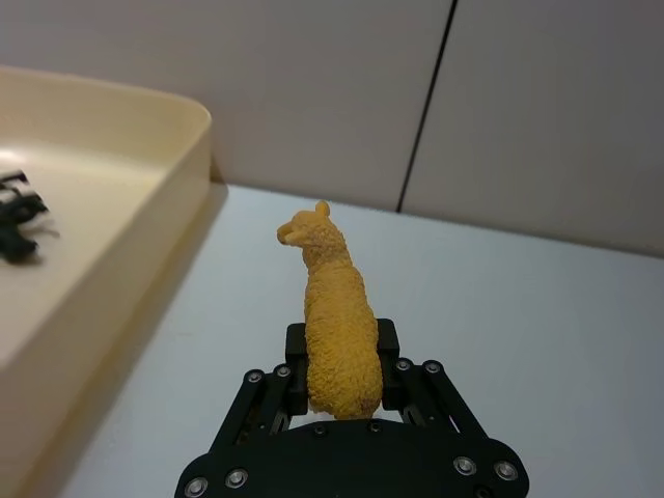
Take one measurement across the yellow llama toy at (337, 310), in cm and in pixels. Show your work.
Actual span ≈ 2.6 cm
Endpoints: (305, 317), (369, 305)
Span in pixels = √((369 − 305)² + (317 − 305)²) = 65 px
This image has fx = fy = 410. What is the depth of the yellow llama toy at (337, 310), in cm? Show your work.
Depth = focal length × actual span ÷ span in pixels = 410 × 2.6 ÷ 65 = 16.4 cm
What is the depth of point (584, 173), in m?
0.36
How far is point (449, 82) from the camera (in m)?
0.33
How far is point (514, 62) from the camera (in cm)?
31.2
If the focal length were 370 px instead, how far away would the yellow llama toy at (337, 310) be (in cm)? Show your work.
Depth = focal length × actual span ÷ span in pixels = 370 × 2.6 ÷ 65 = 14.8 cm
